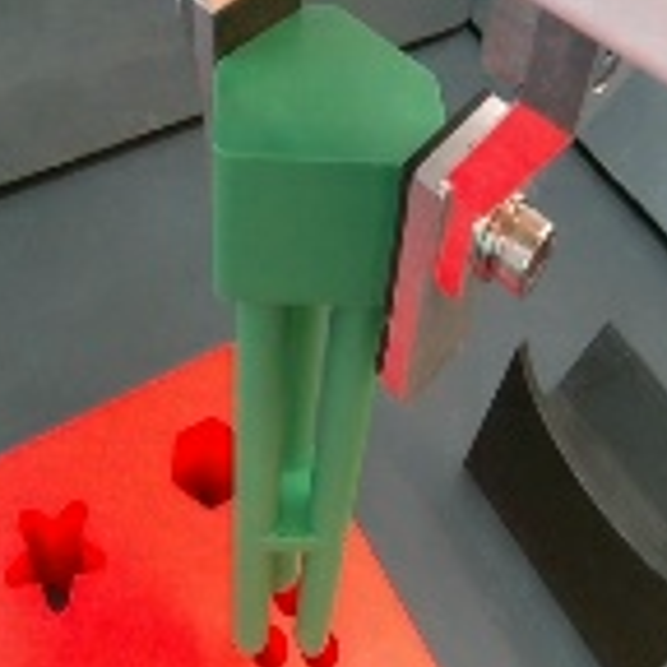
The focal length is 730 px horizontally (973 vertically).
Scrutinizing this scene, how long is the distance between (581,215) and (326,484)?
40.4 cm

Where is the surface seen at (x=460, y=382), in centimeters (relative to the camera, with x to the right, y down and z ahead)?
(7.3, 2.2, 42.7)

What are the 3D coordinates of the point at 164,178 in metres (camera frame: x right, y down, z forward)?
(-0.108, -0.074, 0.463)

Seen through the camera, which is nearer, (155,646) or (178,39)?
(155,646)

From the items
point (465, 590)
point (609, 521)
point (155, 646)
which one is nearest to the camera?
point (155, 646)

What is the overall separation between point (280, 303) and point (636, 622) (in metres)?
0.26

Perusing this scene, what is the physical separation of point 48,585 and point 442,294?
9.41 inches

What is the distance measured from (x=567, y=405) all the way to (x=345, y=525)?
0.27m

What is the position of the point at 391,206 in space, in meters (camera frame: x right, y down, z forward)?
(0.010, -0.016, 0.129)

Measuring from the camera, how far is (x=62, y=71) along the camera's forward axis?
437 mm

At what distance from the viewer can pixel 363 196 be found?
12.8 cm

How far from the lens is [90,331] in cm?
39.0

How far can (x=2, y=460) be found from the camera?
0.29m

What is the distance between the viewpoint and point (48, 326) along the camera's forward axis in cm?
38.5

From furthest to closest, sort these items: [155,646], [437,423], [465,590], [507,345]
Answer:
1. [507,345]
2. [437,423]
3. [465,590]
4. [155,646]

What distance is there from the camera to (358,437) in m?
0.17

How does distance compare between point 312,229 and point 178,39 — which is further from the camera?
point 178,39

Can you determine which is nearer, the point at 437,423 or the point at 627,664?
the point at 627,664

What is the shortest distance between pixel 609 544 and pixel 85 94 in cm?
35.1

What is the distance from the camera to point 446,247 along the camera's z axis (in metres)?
0.12

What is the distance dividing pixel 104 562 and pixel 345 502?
0.14m

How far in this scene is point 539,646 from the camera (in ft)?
1.15

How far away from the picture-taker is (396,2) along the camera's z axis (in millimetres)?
572
